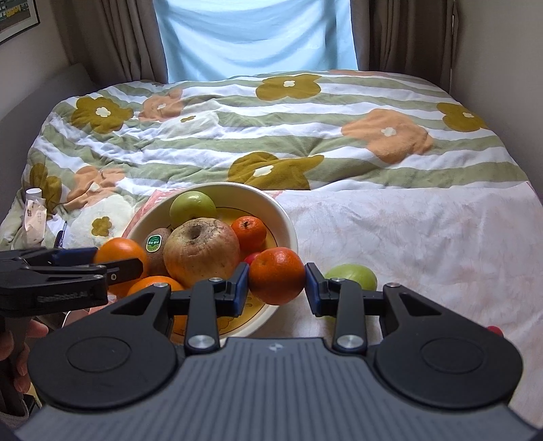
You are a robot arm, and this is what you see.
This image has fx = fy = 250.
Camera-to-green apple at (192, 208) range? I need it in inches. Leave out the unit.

10.2

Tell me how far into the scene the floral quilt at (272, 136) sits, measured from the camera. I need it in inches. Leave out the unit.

29.8

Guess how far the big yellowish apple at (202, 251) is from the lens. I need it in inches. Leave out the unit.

8.0

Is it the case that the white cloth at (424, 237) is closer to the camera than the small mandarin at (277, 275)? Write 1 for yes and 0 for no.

0

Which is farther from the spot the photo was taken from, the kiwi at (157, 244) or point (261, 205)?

point (261, 205)

